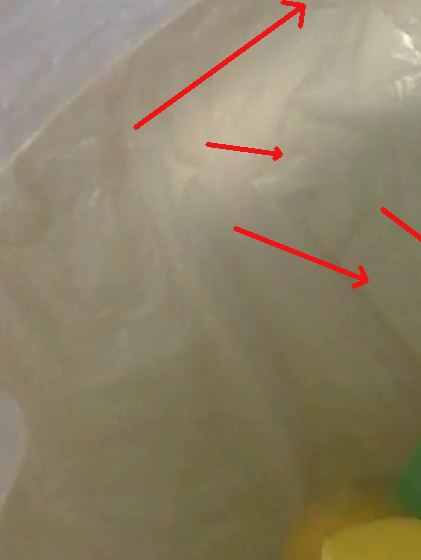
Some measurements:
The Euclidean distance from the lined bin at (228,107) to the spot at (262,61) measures 1.6 centimetres.
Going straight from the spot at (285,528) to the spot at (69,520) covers 8.9 centimetres.
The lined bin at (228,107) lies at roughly 20.8 centimetres from the camera.
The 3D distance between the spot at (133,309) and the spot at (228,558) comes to 9.1 centimetres.
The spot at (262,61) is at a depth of 20.1 centimetres.
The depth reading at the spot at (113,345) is 22.7 centimetres.
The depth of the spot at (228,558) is 26.3 centimetres.
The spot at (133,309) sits 22.7 centimetres from the camera.
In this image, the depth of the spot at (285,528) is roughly 28.0 centimetres.
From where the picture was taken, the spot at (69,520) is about 21.9 centimetres away.
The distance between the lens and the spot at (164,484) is 24.5 centimetres.
